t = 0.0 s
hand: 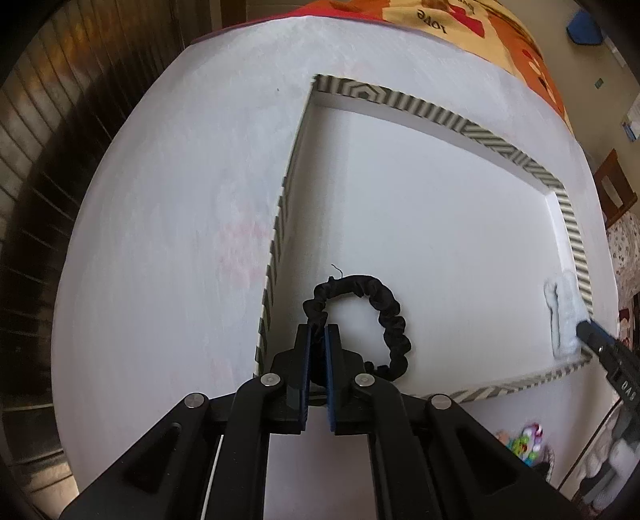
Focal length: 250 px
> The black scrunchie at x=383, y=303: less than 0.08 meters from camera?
no
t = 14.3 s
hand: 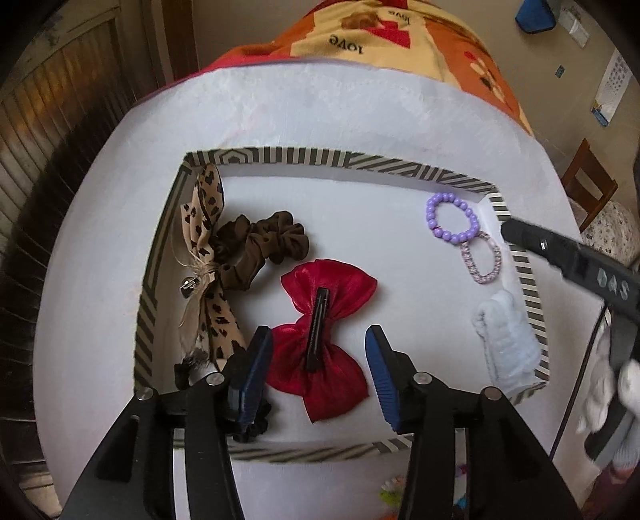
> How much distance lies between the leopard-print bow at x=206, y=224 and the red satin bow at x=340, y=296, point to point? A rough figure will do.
roughly 0.10 meters
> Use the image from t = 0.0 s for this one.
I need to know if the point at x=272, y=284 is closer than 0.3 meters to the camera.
yes
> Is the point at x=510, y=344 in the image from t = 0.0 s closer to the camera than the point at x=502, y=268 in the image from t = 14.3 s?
yes
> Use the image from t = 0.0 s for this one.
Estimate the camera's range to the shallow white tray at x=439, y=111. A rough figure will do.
roughly 0.16 meters
